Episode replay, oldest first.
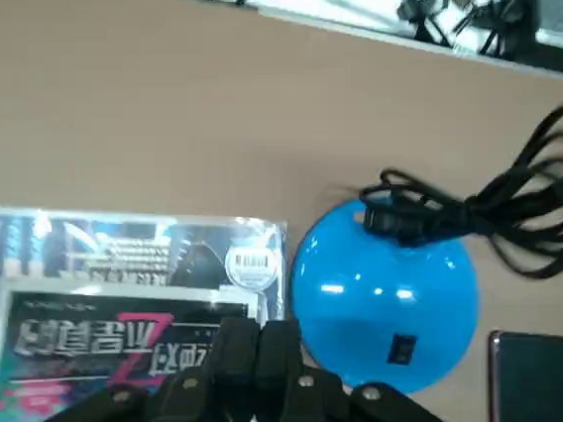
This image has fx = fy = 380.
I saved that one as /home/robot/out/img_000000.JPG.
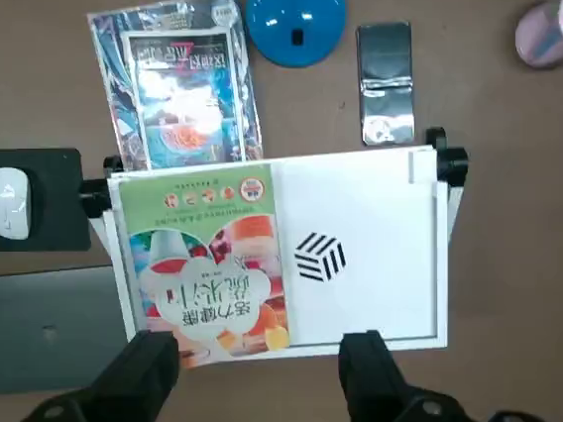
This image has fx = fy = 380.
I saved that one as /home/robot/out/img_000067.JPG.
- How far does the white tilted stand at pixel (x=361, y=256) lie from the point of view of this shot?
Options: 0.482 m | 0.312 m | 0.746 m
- 0.482 m
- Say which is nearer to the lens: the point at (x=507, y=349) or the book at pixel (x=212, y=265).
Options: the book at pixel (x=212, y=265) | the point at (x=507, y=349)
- the book at pixel (x=212, y=265)
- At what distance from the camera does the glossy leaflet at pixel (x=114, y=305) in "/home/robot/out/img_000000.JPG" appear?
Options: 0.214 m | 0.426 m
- 0.214 m
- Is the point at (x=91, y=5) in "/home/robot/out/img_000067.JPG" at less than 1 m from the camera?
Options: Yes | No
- Yes
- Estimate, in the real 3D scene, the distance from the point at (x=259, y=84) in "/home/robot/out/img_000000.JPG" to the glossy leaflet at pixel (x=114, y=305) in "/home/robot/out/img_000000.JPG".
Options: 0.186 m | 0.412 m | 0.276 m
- 0.186 m
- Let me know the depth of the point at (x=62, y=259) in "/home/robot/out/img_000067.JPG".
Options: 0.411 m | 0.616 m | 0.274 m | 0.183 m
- 0.616 m
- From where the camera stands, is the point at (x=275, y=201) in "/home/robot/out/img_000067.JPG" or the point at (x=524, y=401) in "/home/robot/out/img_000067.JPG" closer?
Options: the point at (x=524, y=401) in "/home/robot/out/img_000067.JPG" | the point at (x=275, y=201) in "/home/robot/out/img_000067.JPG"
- the point at (x=275, y=201) in "/home/robot/out/img_000067.JPG"
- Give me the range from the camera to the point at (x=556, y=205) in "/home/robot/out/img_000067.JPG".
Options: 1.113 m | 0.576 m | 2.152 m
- 0.576 m
